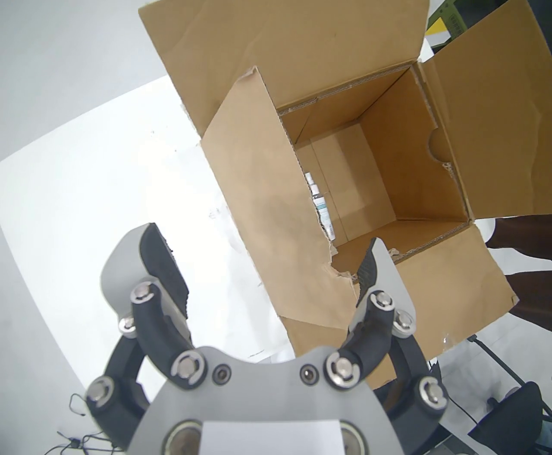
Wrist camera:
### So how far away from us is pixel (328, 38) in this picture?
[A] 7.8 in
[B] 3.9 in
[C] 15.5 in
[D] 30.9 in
[A] 7.8 in

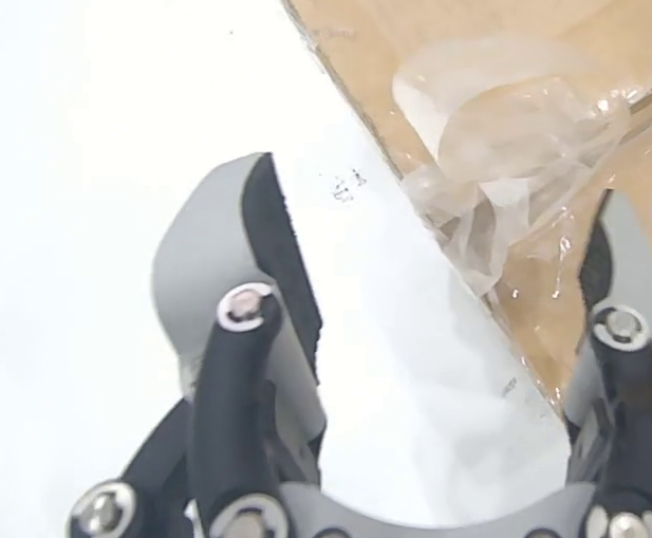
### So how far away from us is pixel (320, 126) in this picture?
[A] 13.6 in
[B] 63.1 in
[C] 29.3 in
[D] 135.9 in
[A] 13.6 in

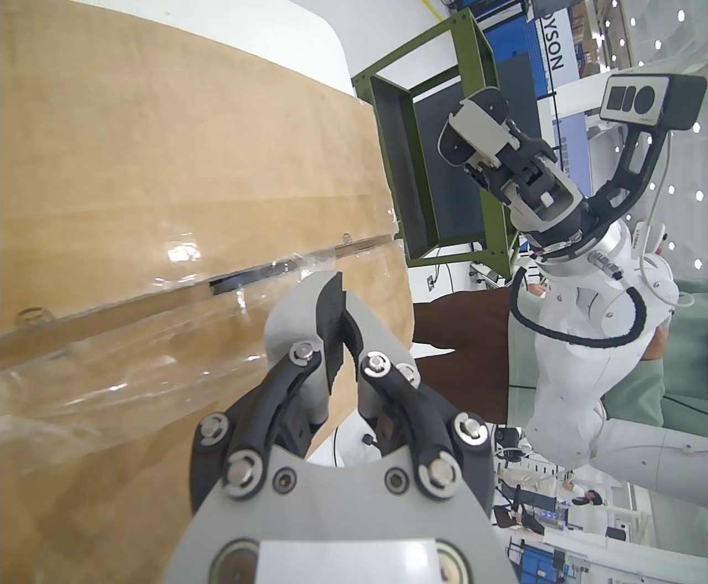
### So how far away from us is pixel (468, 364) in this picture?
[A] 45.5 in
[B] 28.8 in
[B] 28.8 in

